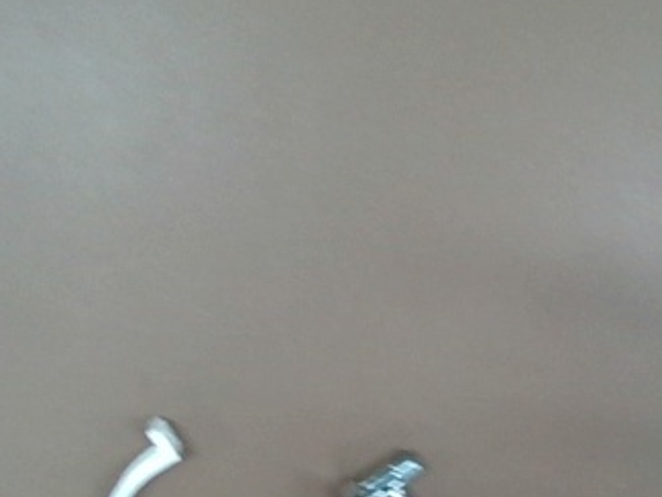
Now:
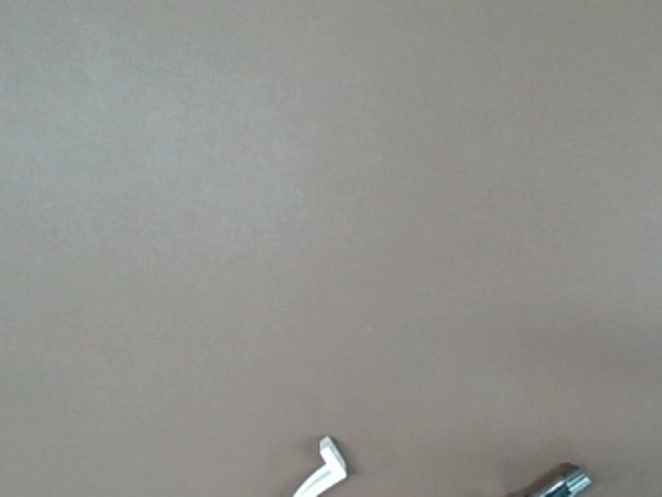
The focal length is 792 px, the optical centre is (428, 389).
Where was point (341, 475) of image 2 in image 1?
[176, 457]
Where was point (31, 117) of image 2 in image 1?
out of view
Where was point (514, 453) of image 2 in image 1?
[348, 437]
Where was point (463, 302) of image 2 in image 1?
[298, 288]
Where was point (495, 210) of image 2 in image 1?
[331, 198]
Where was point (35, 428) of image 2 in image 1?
out of view
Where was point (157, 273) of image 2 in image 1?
out of view
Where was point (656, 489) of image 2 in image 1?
[487, 476]
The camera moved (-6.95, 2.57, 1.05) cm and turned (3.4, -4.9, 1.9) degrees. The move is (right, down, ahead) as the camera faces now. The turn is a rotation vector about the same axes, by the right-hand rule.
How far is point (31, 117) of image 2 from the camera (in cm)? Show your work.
Match in image 1: out of view, so can't triangulate
Estimated depth ≈ 51.7 cm
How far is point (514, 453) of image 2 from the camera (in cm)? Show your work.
Match in image 1: (348, 437)
Lens distortion: small
With the camera's turn undone = (348, 437) rotated by (-3.4, 4.9, -1.9) degrees = (418, 486)
Disparity in x = 418 - 514 = -96 px
Pixels from centre = 418 - 428 = -10 px
Depth = (focal length × move right - pixels from centre × move ahead) / disparity = (792 × (-6.95) - (-10) × 1.05) / (-96) = (-5504.4 - (-10.5)) / (-96) = -5493.9 / (-96) = 57.2 cm
